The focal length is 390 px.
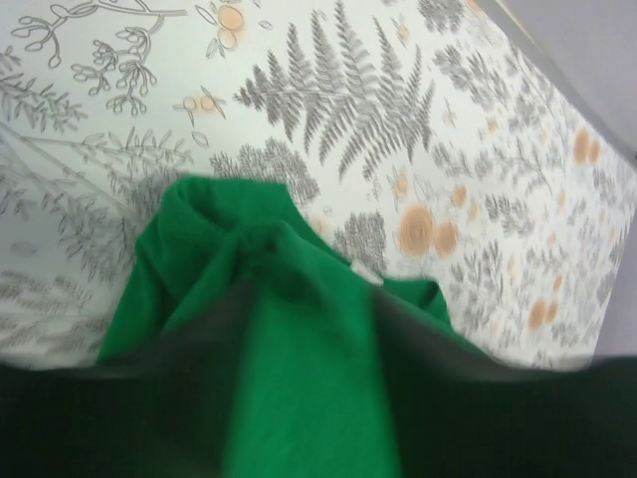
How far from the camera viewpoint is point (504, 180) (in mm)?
362

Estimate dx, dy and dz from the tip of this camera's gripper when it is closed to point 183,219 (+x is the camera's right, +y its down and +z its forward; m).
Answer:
(-0.056, -0.028, 0.026)

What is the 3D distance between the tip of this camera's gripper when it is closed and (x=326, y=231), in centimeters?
10.3

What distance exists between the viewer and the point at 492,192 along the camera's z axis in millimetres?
353

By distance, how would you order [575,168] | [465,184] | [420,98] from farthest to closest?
[575,168]
[465,184]
[420,98]

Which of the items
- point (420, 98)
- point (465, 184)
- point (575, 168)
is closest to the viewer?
point (420, 98)

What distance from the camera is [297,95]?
8.60 inches

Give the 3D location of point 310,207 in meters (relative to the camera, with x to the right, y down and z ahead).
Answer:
(0.000, -0.021, 0.238)

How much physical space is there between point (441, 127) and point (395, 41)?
75mm

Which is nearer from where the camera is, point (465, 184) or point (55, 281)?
point (55, 281)

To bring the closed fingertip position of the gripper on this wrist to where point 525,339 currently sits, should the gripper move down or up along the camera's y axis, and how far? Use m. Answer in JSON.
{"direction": "down", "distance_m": 0.094}

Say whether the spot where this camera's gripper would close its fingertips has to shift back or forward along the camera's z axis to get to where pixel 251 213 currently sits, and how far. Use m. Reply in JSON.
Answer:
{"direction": "forward", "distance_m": 0.052}

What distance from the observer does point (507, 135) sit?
1.151 feet

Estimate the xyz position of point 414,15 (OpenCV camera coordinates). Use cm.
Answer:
(7.0, -15.2, 25.9)

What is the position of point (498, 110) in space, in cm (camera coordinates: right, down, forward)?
(16.2, -11.5, 33.5)

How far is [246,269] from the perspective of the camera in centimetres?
18.1

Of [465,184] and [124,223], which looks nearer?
[124,223]

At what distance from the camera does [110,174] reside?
0.17 meters

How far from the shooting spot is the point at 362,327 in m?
0.10

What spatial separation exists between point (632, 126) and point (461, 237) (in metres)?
0.35

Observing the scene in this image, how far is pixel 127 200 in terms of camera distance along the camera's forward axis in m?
0.18

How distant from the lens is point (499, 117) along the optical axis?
0.34 meters

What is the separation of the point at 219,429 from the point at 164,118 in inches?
6.03

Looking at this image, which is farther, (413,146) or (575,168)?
(575,168)

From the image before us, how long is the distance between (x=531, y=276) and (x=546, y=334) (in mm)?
107

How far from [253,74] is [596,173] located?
1.584ft

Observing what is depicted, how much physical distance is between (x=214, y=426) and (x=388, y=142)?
0.23 meters
